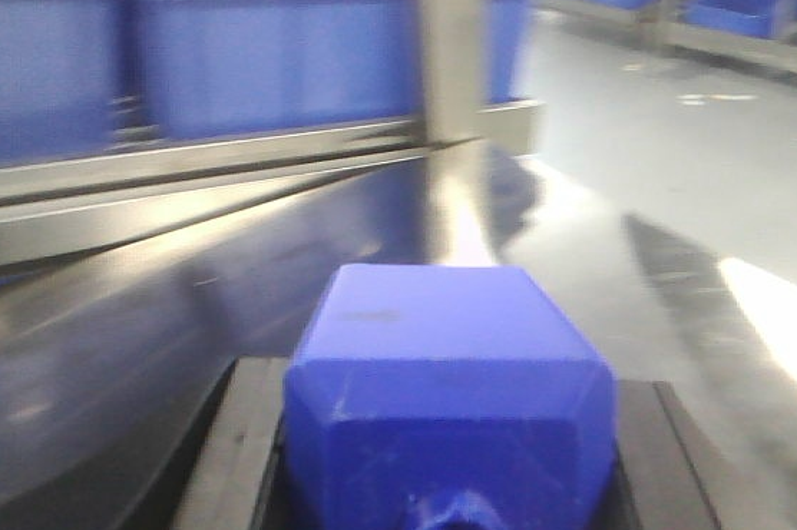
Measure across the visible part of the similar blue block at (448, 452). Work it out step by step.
True span ~ 4.1 cm
Opposite edges: (286, 451), (612, 455)
Span in the image = sqrt((612 - 286)**2 + (455 - 451)**2) = 326 px
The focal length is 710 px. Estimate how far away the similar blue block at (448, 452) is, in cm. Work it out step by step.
Depth = focal length * true span / span in the image = 710 * 4.1 / 326 = 8.9 cm
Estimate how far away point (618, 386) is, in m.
0.108
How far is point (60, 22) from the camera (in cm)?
66.1
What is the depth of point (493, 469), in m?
0.085
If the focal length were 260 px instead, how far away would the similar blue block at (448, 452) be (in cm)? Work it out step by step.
Depth = focal length * true span / span in the image = 260 * 4.1 / 326 = 3.3 cm
